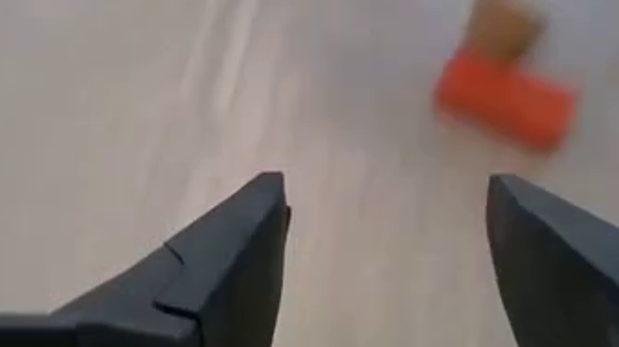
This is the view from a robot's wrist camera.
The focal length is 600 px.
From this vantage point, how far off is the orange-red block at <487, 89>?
27.8 centimeters.
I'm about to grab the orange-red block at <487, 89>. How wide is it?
3.2 centimeters.
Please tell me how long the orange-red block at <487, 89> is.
6.1 centimeters.
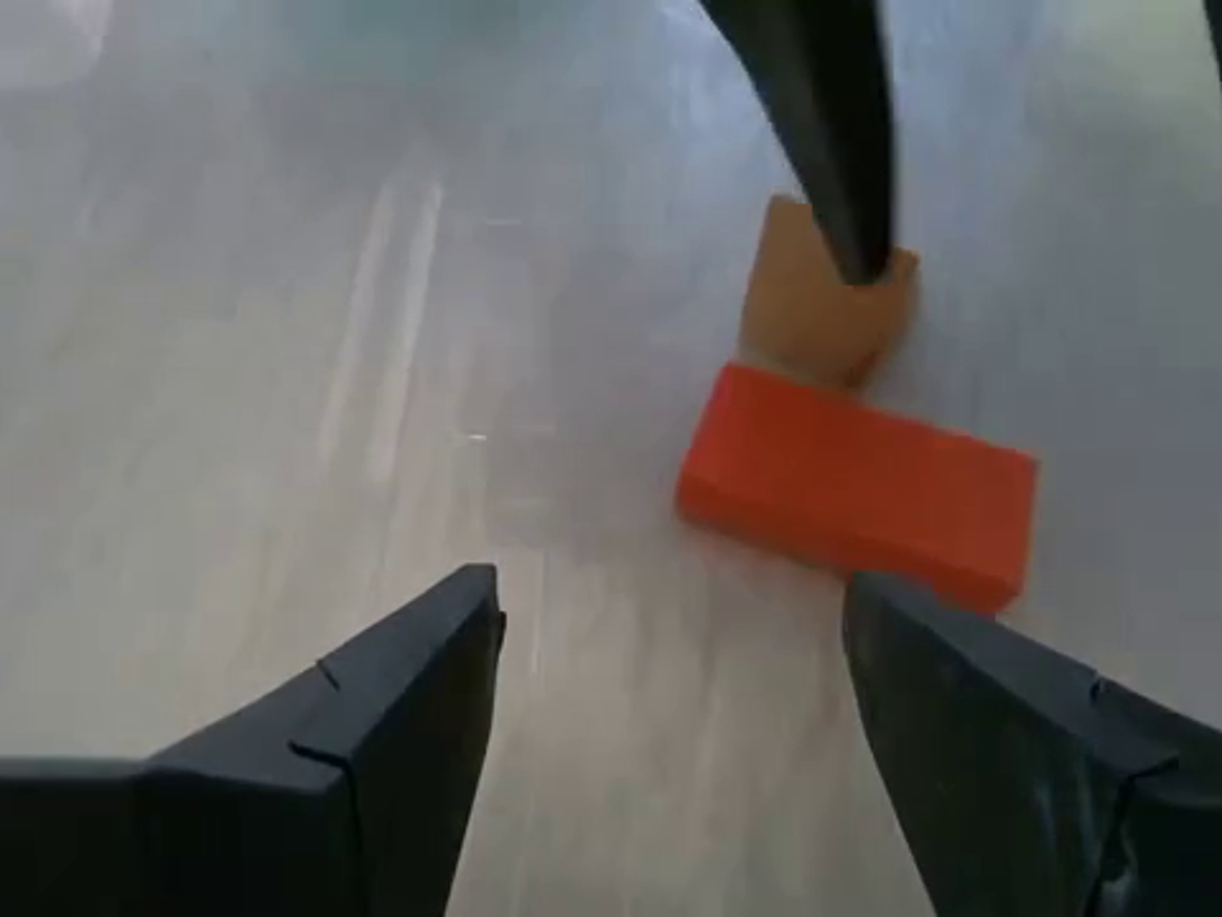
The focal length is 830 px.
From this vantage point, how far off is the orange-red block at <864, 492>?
14.6 centimeters.
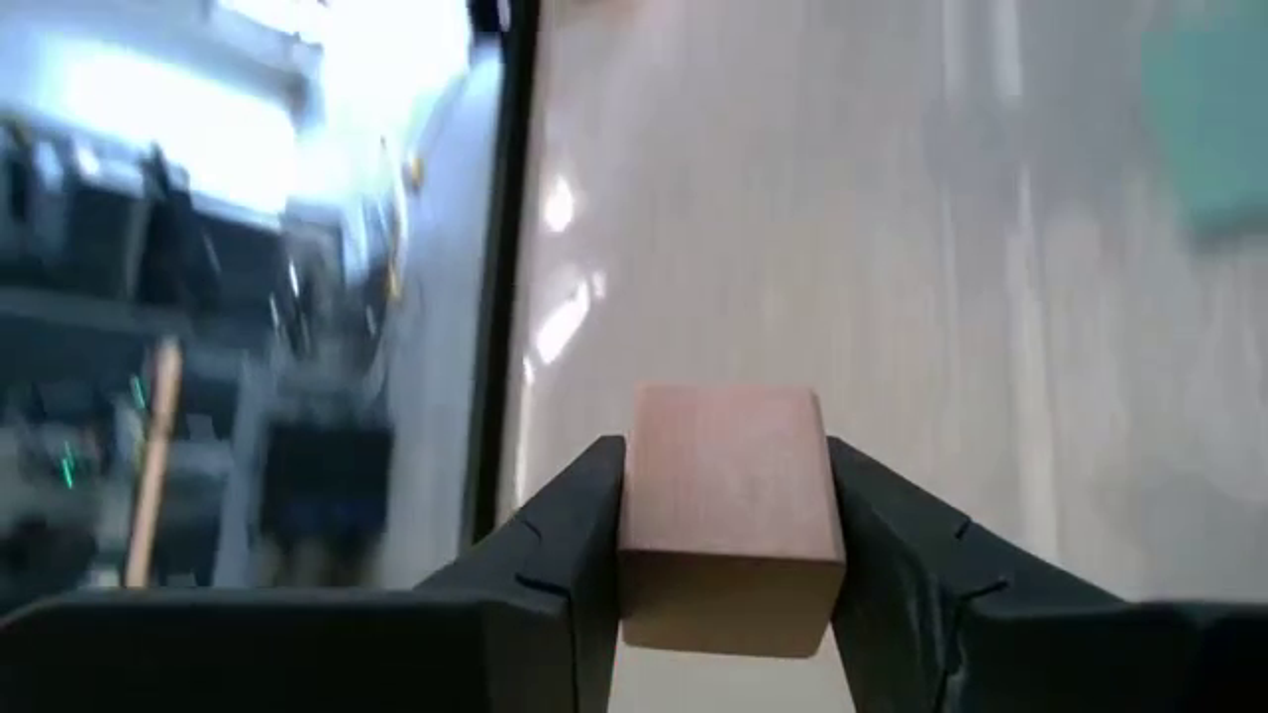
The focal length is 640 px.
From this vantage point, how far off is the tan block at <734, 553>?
7.7 centimeters.
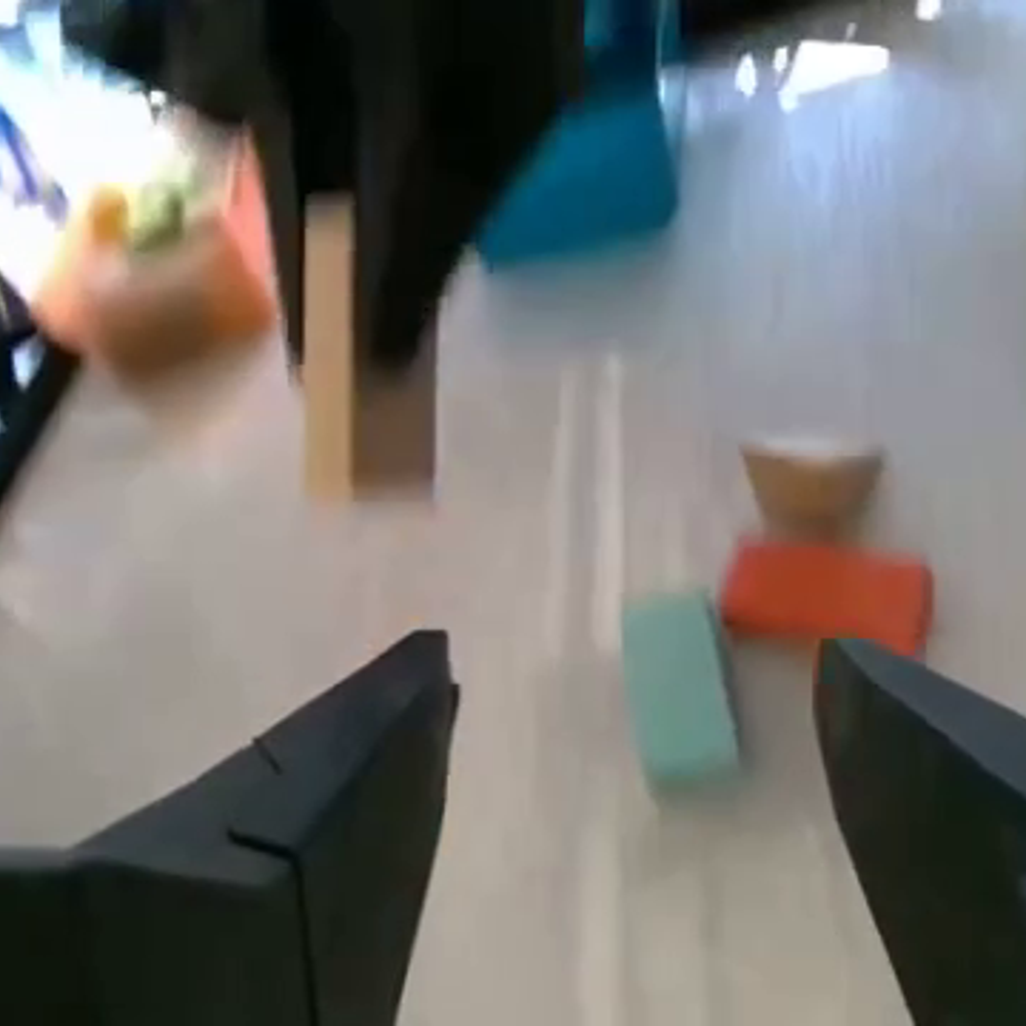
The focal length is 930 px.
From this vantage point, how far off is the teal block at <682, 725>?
27.5 centimeters.
